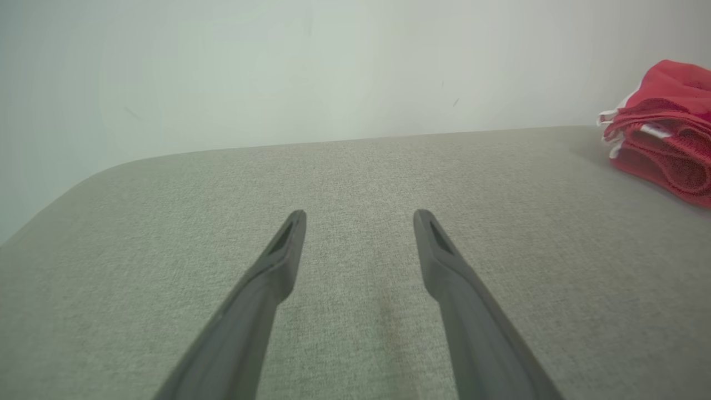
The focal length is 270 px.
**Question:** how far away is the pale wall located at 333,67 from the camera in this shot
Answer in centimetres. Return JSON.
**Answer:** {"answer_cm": 46.0}

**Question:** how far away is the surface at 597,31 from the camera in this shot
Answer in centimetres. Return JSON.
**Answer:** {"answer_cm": 47.9}

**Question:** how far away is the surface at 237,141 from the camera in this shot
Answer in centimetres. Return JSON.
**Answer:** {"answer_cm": 50.5}

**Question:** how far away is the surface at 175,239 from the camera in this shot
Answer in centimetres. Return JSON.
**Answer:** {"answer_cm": 20.6}

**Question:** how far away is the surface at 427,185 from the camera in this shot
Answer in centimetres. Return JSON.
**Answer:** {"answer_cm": 24.9}

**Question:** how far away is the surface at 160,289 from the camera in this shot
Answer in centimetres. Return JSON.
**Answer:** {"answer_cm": 16.9}

